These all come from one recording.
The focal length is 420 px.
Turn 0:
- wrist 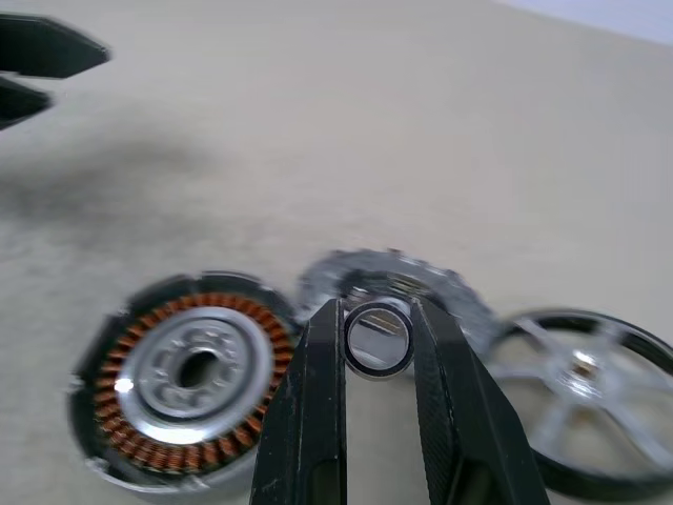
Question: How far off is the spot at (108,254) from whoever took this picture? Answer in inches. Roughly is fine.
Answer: 8 inches

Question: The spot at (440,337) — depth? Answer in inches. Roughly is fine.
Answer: 3 inches

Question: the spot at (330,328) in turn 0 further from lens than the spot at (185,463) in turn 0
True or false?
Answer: false

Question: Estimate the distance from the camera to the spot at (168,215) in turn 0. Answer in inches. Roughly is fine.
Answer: 9 inches

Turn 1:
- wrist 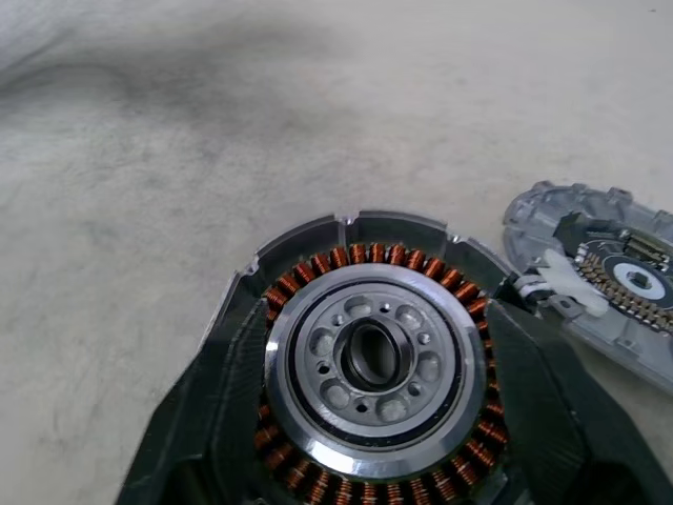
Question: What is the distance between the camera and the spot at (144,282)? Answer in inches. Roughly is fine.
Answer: 6 inches

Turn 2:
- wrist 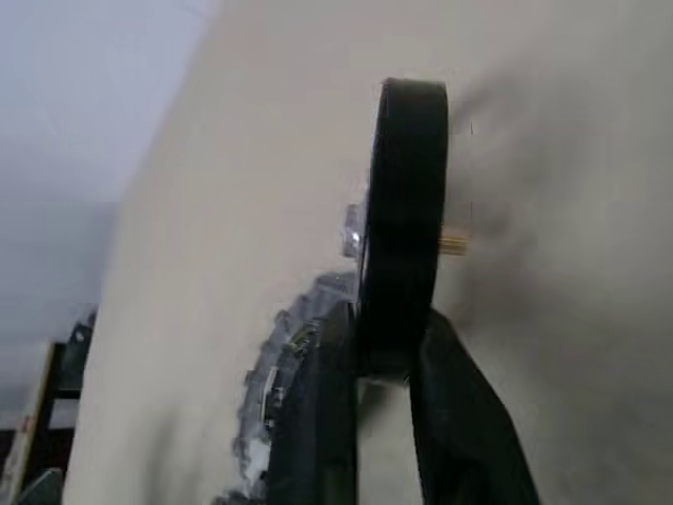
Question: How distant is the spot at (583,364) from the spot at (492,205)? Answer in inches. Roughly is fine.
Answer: 2 inches

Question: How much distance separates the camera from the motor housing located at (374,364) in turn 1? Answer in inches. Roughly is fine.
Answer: 4 inches

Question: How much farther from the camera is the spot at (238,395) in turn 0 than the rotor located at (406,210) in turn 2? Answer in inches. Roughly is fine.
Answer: 3 inches

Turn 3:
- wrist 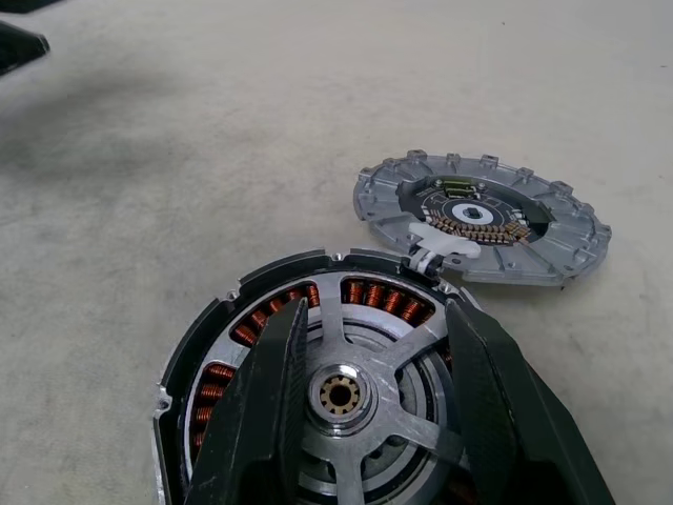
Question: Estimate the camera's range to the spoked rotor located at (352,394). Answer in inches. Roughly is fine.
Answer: 4 inches

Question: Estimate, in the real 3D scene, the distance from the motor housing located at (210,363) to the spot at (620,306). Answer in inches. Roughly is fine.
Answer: 5 inches

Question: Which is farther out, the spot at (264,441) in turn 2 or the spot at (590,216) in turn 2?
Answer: the spot at (264,441) in turn 2

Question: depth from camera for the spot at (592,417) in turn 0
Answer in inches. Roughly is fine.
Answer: 6 inches

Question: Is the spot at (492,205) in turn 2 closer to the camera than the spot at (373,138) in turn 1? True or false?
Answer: true

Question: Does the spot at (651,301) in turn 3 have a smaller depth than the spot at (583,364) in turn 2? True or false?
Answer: false

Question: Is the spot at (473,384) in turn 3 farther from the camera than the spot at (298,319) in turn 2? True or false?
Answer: false

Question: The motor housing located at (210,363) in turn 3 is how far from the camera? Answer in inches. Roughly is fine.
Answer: 4 inches

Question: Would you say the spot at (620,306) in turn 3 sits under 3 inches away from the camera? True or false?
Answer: false

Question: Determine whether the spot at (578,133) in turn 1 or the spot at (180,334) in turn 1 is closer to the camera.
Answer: the spot at (180,334) in turn 1

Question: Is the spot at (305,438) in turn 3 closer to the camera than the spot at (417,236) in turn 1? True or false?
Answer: true

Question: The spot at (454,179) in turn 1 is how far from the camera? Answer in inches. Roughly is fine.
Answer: 7 inches

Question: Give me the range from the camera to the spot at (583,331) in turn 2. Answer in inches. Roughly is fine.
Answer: 4 inches

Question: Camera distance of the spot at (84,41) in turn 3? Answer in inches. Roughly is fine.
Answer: 12 inches

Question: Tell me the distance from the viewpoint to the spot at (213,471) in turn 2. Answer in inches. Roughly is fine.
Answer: 9 inches

